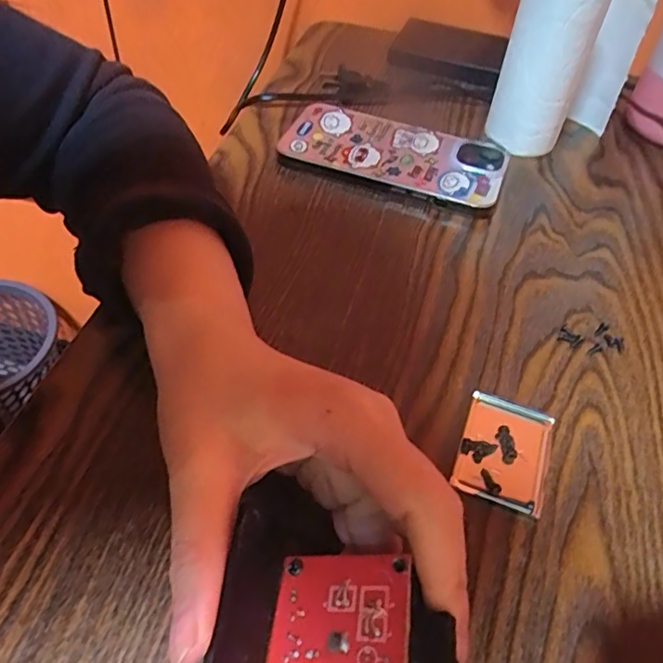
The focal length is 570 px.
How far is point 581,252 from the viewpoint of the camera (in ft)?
1.152

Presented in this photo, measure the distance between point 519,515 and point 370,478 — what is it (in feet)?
0.335

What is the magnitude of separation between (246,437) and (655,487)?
18.3 centimetres

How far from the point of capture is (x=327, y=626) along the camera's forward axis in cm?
15.4

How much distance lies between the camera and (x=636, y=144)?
18.23 inches

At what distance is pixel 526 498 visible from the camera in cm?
23.8

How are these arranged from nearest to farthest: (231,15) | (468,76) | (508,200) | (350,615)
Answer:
(350,615)
(508,200)
(468,76)
(231,15)

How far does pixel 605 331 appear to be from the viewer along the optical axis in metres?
0.303

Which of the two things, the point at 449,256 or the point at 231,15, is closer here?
the point at 449,256

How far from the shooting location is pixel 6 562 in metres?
0.212

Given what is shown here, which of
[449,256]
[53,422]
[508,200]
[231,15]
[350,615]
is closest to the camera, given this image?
[350,615]

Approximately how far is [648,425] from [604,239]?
0.144 meters

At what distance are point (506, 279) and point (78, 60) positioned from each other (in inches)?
10.59

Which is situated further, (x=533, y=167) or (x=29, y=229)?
(x=29, y=229)

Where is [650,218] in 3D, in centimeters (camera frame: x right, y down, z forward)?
(21.7, -7.7, 39.0)

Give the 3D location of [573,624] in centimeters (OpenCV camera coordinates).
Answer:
(8.8, 10.7, 21.0)

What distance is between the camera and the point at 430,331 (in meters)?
0.305

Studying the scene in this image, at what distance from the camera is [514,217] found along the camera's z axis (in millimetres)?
384

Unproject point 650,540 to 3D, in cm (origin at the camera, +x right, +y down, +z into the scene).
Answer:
(12.9, 8.4, 23.2)

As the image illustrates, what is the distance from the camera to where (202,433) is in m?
0.175

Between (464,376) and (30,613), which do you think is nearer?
(30,613)

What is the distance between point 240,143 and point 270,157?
1.12 inches

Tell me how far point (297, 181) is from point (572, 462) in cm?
24.6
